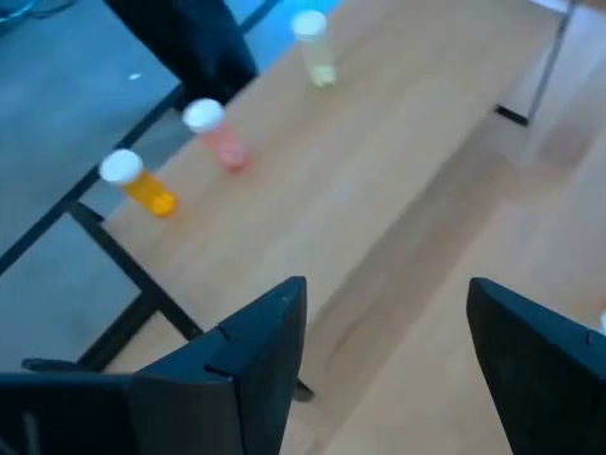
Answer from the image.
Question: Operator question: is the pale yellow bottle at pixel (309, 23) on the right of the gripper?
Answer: Nope

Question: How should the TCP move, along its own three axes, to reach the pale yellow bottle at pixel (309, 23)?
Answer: Left: 41 millimetres, up: 100 millimetres, forward: 258 millimetres

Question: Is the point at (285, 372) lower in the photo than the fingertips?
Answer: Yep

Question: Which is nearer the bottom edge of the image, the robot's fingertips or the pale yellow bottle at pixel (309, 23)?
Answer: The robot's fingertips

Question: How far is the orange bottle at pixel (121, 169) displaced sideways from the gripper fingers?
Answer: Left: 169 millimetres

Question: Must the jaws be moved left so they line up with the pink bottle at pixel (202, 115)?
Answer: Yep

